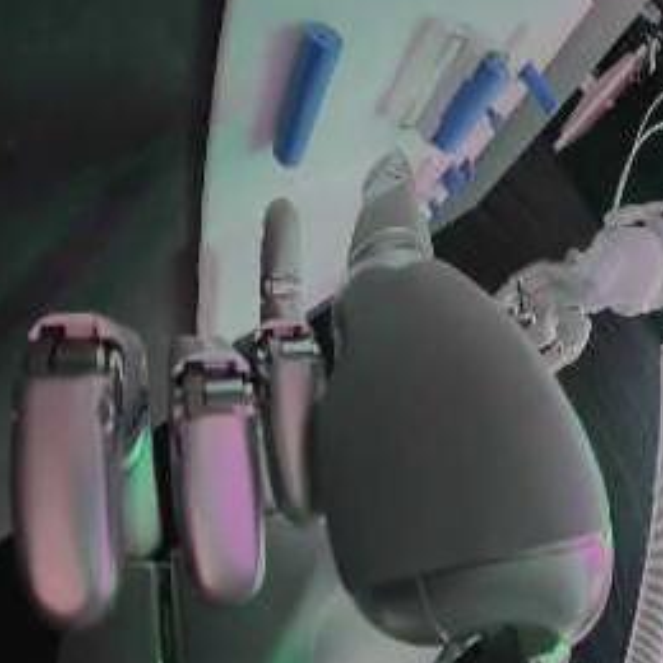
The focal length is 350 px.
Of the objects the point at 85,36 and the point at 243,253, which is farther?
the point at 243,253

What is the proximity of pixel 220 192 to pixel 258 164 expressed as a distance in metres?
0.021

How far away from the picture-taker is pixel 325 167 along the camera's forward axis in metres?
0.188

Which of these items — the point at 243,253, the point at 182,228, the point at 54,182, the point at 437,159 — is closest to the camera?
the point at 54,182

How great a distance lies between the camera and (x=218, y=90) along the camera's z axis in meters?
0.102

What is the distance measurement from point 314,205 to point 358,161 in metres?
0.036

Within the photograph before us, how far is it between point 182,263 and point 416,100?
0.144 meters

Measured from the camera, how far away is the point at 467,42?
0.471 feet

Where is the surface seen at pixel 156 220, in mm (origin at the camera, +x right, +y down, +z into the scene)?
(-75, -37, 134)

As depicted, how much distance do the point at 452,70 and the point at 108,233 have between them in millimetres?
181

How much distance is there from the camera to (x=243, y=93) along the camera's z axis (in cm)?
11.1

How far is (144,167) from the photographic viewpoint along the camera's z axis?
109mm

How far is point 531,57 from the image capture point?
0.238m

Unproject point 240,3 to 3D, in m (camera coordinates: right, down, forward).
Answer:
(-0.028, -0.078, 0.082)

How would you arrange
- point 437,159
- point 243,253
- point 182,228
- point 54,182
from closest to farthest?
point 54,182
point 182,228
point 243,253
point 437,159

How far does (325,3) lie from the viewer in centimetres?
10.0

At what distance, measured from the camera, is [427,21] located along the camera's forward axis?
0.137 meters

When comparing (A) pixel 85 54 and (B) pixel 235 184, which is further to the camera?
(B) pixel 235 184

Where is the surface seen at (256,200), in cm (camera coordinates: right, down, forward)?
(-3.9, -5.4, 16.9)

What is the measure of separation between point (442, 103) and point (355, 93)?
0.065m

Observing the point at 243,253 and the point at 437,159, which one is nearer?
the point at 243,253

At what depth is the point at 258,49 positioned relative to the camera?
100 mm

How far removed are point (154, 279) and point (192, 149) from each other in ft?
0.215
